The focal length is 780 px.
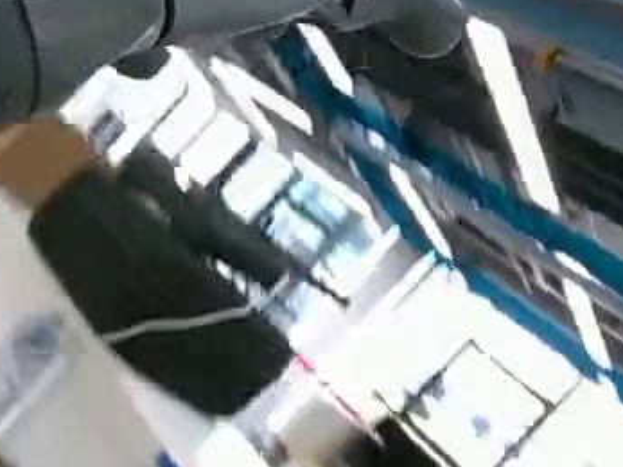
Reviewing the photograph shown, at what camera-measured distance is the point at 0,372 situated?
1.022 meters

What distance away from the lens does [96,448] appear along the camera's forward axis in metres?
0.892

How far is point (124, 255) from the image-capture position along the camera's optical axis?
726 mm

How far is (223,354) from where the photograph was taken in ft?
2.390

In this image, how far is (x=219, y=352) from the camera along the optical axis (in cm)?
72.6

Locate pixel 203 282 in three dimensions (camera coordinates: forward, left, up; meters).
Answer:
(0.717, 0.100, -0.047)

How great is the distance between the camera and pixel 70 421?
0.932m

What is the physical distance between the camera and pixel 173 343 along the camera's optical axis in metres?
0.710

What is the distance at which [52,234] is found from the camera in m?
0.795

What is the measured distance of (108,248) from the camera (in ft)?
2.430
